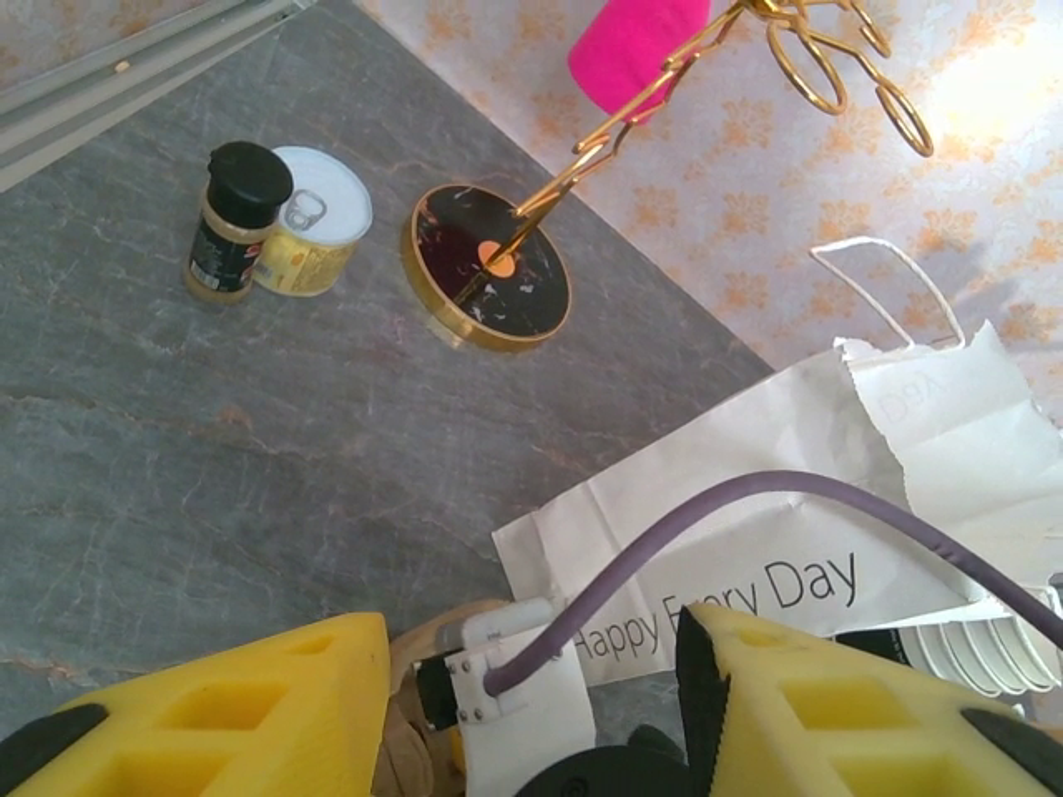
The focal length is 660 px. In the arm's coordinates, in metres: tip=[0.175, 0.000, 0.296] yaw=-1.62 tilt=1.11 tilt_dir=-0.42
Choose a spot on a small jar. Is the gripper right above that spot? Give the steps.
Small jar: pixel (249, 186)
Where the gripper would land: (168, 742)
Offset right in the image ≈ -0.042 m, after correcting for the viewing angle (in raw pixels, the point is right of the landing spot)
Offset up in the image ≈ 0.246 m
Image right, in the arm's axes = (cos(yaw), sin(yaw)) = (cos(-1.62), sin(-1.62)) = (-0.049, -0.999)
Image up, in the arm's axes = (-sin(yaw), cos(yaw)) = (0.999, -0.049)
Move = offset right × image right + offset up × image up = -0.042 × (-0.049, -0.999) + 0.246 × (0.999, -0.049) = (0.248, 0.030) m
Goal = tip + move = (0.175, 0.000) + (0.248, 0.030) = (0.423, 0.030) m
Distance to move = √(0.248² + 0.030²) = 0.250 m
Lined up (within 0.02 m)? 0.250 ≥ 0.02, so no
